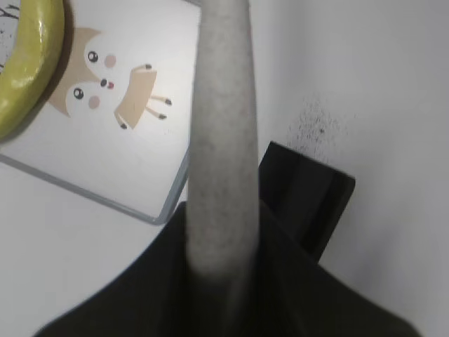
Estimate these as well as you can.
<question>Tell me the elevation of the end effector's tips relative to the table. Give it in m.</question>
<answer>I'd estimate 0.216 m.</answer>
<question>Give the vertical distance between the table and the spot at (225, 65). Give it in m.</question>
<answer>It's 0.248 m up.</answer>
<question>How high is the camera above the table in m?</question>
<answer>The camera is at 0.334 m.</answer>
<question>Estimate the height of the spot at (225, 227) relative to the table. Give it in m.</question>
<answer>Its height is 0.255 m.</answer>
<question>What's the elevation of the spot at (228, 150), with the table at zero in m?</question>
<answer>Its height is 0.253 m.</answer>
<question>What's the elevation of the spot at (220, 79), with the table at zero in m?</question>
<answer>Its height is 0.249 m.</answer>
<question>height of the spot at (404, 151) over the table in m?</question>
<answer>Its height is 0.000 m.</answer>
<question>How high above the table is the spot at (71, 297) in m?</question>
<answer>Its height is 0.000 m.</answer>
